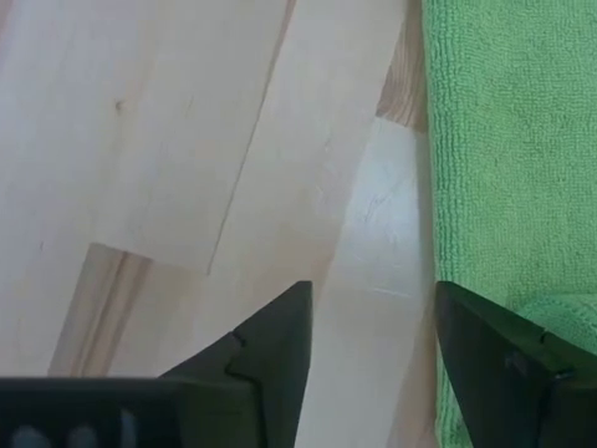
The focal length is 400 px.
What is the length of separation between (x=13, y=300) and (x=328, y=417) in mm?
123

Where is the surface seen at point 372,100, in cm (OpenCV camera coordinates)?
(3.0, -5.0, 16.2)

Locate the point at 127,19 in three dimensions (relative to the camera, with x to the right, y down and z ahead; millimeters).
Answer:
(-63, -76, 156)

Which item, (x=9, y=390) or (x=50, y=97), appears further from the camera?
(x=50, y=97)

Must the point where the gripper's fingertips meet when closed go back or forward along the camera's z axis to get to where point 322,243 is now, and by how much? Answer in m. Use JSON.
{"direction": "forward", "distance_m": 0.052}

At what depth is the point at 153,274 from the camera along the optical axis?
0.508ft

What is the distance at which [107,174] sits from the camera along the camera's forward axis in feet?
0.507

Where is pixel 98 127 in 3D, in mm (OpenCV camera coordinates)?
(-72, -35, 155)

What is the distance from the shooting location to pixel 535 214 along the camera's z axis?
0.544ft

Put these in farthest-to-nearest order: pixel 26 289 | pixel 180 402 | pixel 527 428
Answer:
pixel 26 289 → pixel 527 428 → pixel 180 402

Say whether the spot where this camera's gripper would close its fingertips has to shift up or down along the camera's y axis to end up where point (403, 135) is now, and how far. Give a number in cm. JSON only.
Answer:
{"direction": "up", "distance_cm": 5.6}

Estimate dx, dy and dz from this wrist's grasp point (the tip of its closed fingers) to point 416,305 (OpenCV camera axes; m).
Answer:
(0.028, 0.014, 0.054)

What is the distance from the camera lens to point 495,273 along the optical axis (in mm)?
164

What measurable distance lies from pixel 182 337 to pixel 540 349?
0.126 metres

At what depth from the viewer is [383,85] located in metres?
0.162

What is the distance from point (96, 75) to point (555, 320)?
7.85 inches

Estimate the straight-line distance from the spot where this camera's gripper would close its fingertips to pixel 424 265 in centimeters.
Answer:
6.3

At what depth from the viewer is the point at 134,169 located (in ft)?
0.510

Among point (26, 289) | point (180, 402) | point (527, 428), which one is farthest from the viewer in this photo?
point (26, 289)

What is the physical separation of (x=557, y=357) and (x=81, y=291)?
151 mm

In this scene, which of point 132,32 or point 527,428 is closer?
point 527,428

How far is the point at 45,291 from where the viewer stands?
0.500 ft

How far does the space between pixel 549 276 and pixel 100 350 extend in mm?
183

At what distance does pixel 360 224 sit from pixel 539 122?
92mm

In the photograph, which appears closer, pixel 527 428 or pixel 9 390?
pixel 9 390

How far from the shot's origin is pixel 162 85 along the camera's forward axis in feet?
0.514

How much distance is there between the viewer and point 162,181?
15.6 cm
